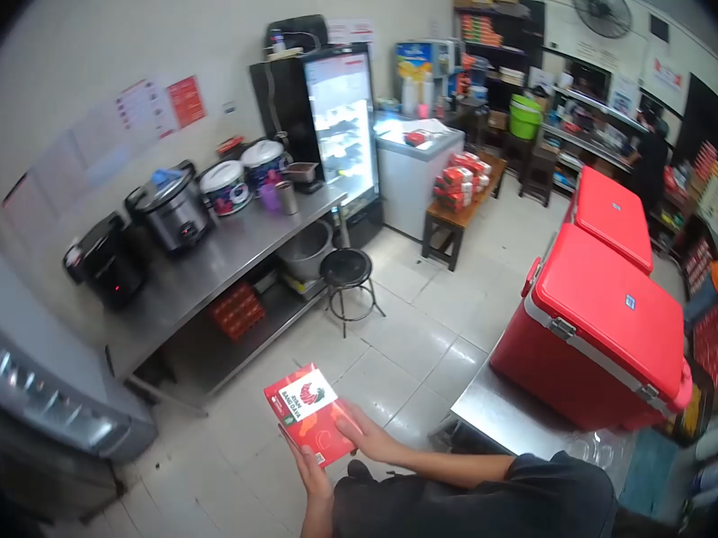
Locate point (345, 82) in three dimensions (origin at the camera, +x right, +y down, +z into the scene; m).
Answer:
(-0.075, -1.010, 1.249)

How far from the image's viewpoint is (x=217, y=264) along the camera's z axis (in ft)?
4.496

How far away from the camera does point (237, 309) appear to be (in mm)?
1477

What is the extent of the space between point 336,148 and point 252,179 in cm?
60.1

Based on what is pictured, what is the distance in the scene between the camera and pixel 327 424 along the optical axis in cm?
42.1

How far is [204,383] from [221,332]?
1.350 feet

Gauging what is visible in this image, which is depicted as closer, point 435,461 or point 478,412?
point 435,461

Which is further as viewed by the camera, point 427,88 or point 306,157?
point 427,88

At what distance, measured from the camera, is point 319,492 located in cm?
34.5

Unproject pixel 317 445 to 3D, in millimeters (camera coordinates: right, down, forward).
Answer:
(-72, 302, 398)

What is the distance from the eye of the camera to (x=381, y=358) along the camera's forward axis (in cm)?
159.1

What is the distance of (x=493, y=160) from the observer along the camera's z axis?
193.6cm

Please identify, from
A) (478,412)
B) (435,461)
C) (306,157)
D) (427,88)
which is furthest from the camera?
(427,88)

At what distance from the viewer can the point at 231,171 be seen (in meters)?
1.324

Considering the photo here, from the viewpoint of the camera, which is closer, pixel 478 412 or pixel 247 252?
pixel 478 412

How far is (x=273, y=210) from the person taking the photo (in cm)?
141.1

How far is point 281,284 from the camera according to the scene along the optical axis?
5.835 feet

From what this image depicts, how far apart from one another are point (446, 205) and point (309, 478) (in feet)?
5.529

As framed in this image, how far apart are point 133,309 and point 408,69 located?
256.8cm

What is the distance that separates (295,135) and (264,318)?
115.6 cm

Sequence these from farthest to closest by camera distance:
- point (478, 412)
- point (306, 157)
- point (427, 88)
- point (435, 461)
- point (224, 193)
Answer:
point (427, 88) > point (306, 157) > point (224, 193) > point (478, 412) > point (435, 461)

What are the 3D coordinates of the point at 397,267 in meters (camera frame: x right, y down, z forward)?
(0.278, -0.013, 1.996)

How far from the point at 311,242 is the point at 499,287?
135.0 centimetres
